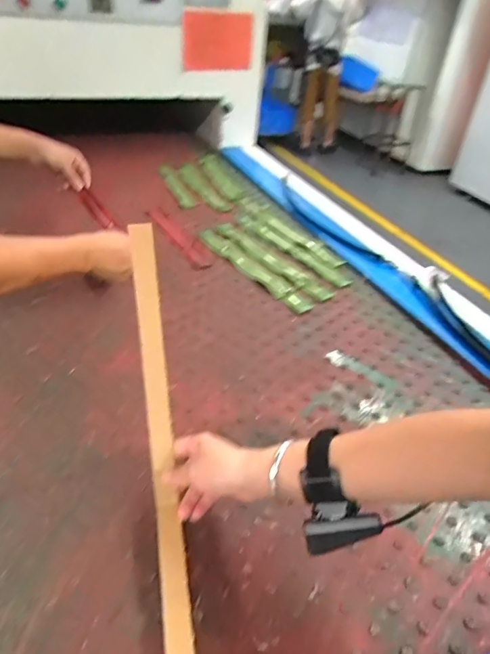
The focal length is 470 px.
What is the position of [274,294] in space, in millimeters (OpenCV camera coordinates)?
(56, -62, 882)

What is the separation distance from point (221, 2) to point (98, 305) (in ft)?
3.43

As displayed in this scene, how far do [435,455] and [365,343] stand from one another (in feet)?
1.43

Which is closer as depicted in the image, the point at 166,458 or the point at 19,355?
the point at 166,458

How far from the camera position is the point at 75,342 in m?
0.73

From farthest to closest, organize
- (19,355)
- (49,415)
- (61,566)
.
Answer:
(19,355) → (49,415) → (61,566)

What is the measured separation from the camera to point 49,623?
41.0cm

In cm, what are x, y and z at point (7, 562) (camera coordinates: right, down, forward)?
(-22.8, 22.6, 44.7)

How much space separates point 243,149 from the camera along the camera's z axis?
149.3 centimetres

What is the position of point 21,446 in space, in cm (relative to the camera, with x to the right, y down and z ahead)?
(-26.3, 14.1, 55.1)

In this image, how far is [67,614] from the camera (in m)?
0.42

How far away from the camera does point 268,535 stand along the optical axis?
0.49 meters

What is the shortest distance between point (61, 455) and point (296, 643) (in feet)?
1.04

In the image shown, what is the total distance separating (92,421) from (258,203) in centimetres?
80.4

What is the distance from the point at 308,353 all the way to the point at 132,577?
0.41 m

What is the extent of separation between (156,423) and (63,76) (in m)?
1.13

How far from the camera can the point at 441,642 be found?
1.394 feet

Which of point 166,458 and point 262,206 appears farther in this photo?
point 262,206

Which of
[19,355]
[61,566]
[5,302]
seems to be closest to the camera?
[61,566]

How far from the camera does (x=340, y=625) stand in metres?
0.43

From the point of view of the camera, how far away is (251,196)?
4.065 feet

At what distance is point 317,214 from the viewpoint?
1152 mm

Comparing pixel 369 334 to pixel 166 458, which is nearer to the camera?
pixel 166 458
